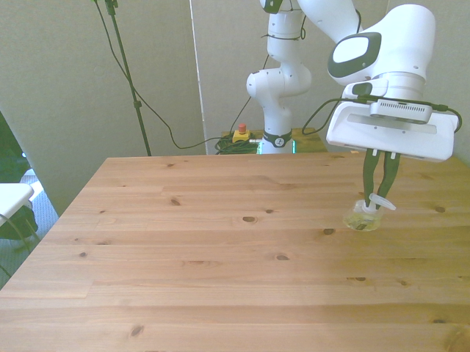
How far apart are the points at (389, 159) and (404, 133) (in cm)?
4.9
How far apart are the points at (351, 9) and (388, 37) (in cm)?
21.0
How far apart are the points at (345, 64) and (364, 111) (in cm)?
10.1
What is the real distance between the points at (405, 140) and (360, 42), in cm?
19.1
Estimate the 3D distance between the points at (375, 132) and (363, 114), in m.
0.037
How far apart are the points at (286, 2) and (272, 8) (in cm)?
4.0
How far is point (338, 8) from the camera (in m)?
0.646
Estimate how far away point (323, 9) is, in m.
0.651
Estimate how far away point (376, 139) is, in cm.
49.1
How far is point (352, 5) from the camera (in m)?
0.650
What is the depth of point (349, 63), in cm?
52.5
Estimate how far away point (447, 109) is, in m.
0.481
